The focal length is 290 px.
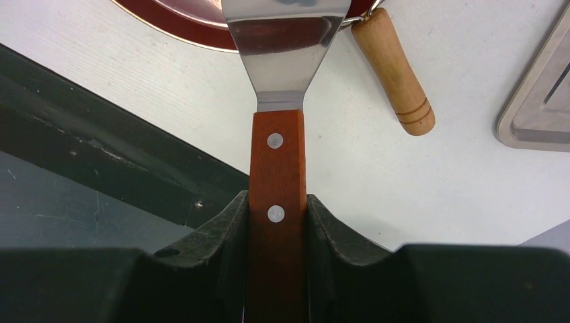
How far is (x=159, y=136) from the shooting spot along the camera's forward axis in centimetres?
32.2

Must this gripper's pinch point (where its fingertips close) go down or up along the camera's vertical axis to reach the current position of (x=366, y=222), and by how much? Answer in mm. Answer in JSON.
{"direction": "down", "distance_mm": 68}

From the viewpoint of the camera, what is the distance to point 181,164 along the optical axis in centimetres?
34.6

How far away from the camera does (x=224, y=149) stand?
0.335 m

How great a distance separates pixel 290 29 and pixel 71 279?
0.456ft

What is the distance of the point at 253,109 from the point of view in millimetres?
303

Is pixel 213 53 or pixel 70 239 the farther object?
pixel 70 239

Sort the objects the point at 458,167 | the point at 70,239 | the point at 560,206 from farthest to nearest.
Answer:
the point at 70,239 → the point at 560,206 → the point at 458,167

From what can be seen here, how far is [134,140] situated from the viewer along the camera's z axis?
32.5cm

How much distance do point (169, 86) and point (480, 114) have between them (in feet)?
1.056

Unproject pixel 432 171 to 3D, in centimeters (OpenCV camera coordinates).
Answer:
(18.3, 1.3, 35.4)

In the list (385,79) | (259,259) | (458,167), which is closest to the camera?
(259,259)

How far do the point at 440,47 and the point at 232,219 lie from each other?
0.261m

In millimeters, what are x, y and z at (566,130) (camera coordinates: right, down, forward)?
(309, -34, 315)

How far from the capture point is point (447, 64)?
0.898 ft

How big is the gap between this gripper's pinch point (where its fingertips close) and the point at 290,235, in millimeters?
37

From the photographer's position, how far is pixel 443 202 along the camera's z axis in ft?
1.268

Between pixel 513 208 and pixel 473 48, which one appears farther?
pixel 513 208

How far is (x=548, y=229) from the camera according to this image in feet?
1.374

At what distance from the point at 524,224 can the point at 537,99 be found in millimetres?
213

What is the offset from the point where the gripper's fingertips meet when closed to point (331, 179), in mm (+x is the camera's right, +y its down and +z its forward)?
(63, 4, 212)

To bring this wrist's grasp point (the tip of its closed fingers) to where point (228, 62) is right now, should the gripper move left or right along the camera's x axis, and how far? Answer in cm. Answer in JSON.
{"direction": "left", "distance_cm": 4.8}

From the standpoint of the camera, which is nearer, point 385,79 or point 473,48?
point 385,79

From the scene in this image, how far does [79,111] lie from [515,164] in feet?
1.634

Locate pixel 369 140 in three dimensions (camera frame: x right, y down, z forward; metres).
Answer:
(0.097, -0.023, 0.327)

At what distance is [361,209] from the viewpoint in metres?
0.395

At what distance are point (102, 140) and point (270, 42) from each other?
0.269 metres
